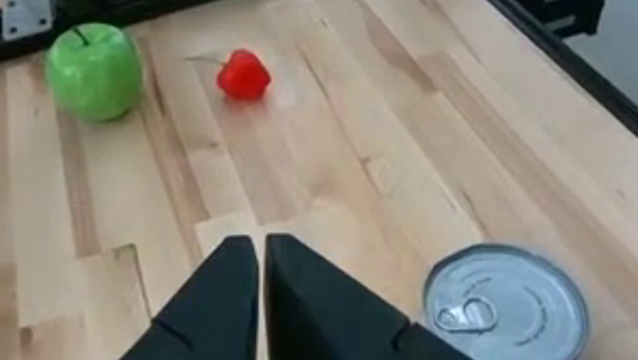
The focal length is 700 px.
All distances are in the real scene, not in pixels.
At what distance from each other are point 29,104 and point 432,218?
1.203 ft

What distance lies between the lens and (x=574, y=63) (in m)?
0.591

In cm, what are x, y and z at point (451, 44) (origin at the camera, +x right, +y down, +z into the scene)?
(11.1, -11.7, 62.1)

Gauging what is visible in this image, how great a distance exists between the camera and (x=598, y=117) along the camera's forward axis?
1.805ft

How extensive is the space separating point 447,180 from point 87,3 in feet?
1.254

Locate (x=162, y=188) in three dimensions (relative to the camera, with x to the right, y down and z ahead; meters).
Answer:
(-0.119, 0.007, 0.522)

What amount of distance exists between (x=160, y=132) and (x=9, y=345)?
21.1 cm

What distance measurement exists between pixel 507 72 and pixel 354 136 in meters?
0.141

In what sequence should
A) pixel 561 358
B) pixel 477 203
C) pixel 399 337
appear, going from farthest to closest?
1. pixel 477 203
2. pixel 561 358
3. pixel 399 337

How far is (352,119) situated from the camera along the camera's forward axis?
565mm

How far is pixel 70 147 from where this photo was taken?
56.0 cm

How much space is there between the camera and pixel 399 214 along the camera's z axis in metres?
0.496

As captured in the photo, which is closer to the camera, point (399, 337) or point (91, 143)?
point (399, 337)

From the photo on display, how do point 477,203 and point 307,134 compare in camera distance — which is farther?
point 307,134

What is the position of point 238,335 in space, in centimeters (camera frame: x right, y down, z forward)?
(-0.8, 1.6, 7.2)

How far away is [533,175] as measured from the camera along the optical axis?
51.4 centimetres

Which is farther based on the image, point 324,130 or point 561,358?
point 324,130

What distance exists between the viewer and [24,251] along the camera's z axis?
1.594 feet

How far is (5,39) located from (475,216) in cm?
46.4

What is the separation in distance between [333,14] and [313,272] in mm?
599

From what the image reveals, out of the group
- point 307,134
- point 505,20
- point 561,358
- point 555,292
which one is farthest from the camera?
point 505,20

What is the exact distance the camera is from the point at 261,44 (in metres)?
0.641

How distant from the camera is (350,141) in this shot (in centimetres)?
54.7
